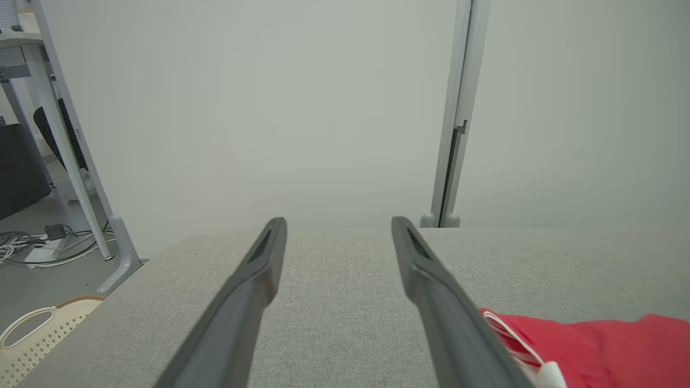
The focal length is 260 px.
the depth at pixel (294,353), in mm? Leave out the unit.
239
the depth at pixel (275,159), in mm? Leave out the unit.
728
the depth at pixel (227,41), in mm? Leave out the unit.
607
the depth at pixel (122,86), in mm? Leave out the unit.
647
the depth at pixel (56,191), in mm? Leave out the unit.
1569
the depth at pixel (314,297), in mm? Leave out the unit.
303
